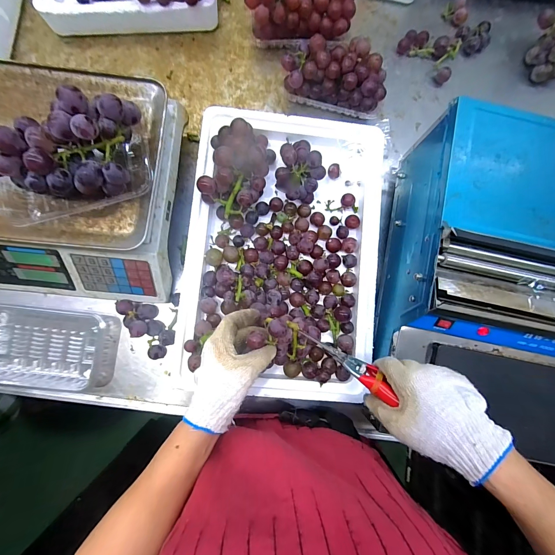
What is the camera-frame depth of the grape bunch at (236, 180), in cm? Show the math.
Edges: (267, 138), (217, 214)
Physical span parallel to the image plane ≈ 13.8 cm
Span in the image = √((267 − 217)² + (214 − 138)²) = 91 px
Focal length ≈ 290 px
Distance from the camera = focal length × physical span ÷ span in the image = 290 × 13.8 ÷ 91 = 44.0 cm
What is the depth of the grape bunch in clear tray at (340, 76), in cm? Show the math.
Edges: (284, 78), (385, 78)
Physical span parallel to the image plane ≈ 17.5 cm
Span in the image = 385 − 284 = 101 px
Distance from the camera = focal length × physical span ÷ span in the image = 290 × 17.5 ÷ 101 = 50.2 cm
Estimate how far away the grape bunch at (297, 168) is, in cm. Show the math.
Edges: (304, 140), (304, 203)
Physical span parallel to the image plane ≈ 10.0 cm
Span in the image = 203 − 140 = 63 px
Distance from the camera = focal length × physical span ÷ span in the image = 290 × 10.0 ÷ 63 = 46.0 cm
